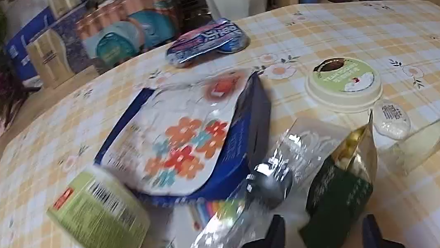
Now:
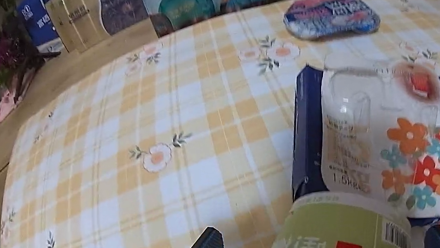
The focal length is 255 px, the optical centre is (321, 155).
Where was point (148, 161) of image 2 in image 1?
[65, 165]
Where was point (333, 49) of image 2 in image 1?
[195, 71]
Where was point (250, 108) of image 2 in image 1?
hidden
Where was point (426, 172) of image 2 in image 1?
[179, 158]
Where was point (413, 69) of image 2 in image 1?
[232, 75]
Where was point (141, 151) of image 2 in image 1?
[63, 159]
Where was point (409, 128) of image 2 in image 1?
[186, 124]
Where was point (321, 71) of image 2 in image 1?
[153, 90]
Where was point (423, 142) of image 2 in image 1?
[191, 134]
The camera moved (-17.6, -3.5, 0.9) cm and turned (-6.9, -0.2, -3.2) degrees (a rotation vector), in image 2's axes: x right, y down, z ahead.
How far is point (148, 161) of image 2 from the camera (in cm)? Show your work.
Match in image 1: (65, 165)
Lens distortion: too large to triangulate
Depth by eye ≈ 19.1 cm
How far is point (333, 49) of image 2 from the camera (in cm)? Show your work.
Match in image 1: (195, 71)
Lens distortion: too large to triangulate
Depth by eye ≈ 28.0 cm
